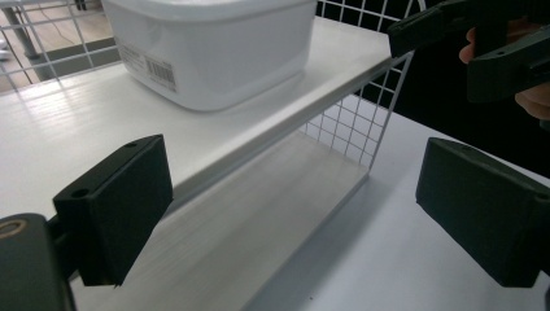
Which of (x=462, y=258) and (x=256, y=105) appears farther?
(x=462, y=258)

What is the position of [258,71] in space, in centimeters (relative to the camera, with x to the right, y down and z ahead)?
(-1.0, -5.3, 17.9)

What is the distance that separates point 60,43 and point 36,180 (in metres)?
1.652

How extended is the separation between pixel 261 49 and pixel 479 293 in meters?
0.340

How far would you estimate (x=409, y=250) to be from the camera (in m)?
0.338

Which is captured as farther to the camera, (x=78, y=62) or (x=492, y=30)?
(x=78, y=62)

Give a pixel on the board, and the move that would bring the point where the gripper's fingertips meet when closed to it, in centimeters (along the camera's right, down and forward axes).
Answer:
[78, 122], offset (-12.7, -2.2, 5.4)

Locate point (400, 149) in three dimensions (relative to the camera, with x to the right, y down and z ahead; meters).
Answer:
(0.216, -0.011, 0.486)

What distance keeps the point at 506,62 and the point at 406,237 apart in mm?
272

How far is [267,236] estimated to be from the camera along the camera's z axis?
1.062ft

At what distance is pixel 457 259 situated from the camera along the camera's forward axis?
0.332 metres

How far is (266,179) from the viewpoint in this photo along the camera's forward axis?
393mm

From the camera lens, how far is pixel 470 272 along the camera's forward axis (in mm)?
321

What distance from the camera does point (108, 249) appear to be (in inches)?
2.47

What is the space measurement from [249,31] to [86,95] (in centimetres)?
12.2

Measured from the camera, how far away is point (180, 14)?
134 millimetres

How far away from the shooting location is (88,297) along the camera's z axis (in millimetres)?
263

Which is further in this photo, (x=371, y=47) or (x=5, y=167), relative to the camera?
(x=371, y=47)

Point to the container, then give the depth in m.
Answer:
(214, 44), 0.147 m
